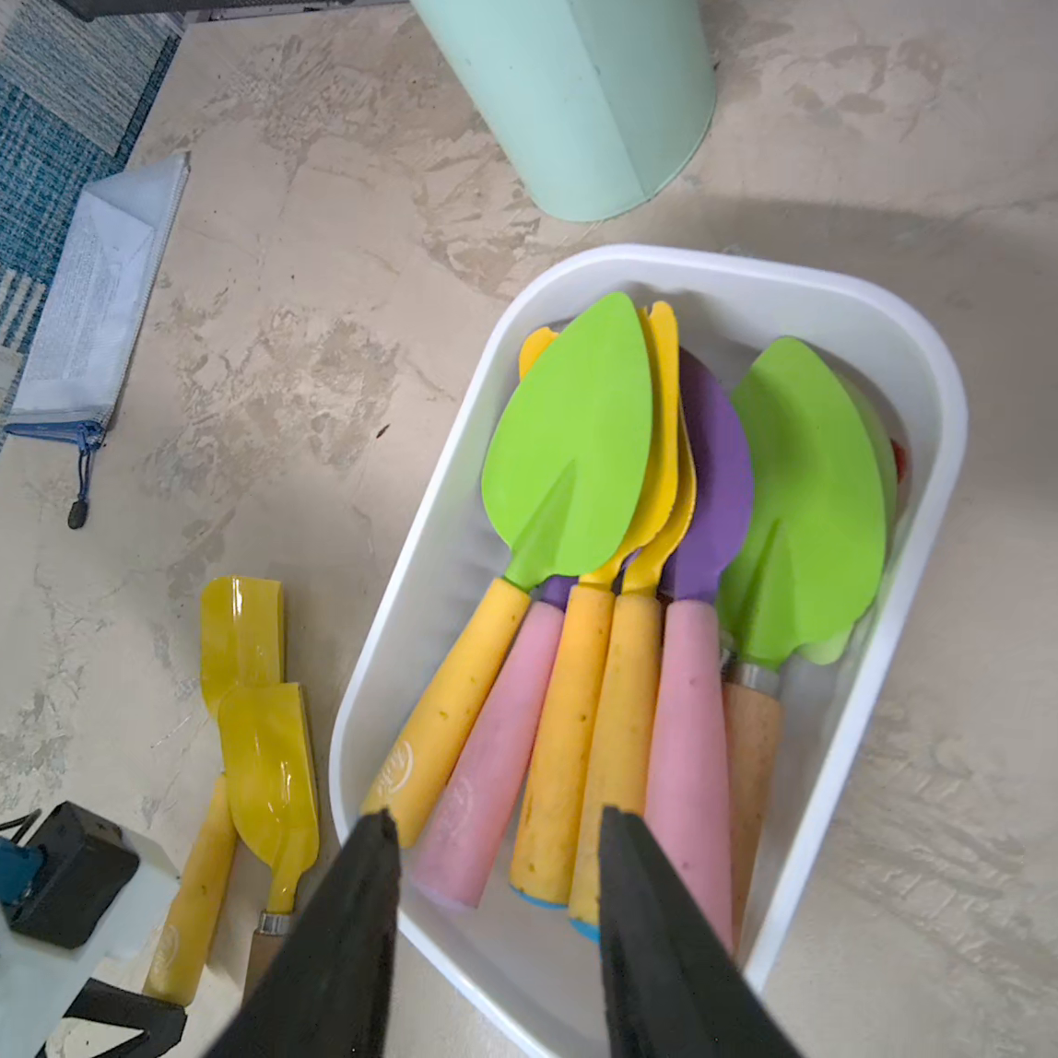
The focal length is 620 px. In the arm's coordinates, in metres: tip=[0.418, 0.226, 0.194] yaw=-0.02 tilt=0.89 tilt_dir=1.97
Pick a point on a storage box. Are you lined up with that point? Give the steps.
Storage box: pixel (940, 430)
Where the gripper would land if lowered straight down: (653, 796)
Gap right in the image ≈ 0.088 m
Gap up in the image ≈ 0.093 m
Image right, in the arm's axes = (cos(yaw), sin(yaw)) = (cos(-0.02), sin(-0.02)) = (1.000, -0.020)
Image up, in the arm's axes = (-sin(yaw), cos(yaw)) = (0.020, 1.000)
Move = gap right · image right + gap up · image up = 0.088 · (1.000, -0.020) + 0.093 · (0.020, 1.000) = (0.090, 0.091) m
Target = tip + move = (0.418, 0.226) + (0.090, 0.091) = (0.508, 0.317) m
Distance to move = √(0.090² + 0.091²) = 0.128 m
Lined up (within 0.02 m)? 0.128 ≥ 0.02, so no
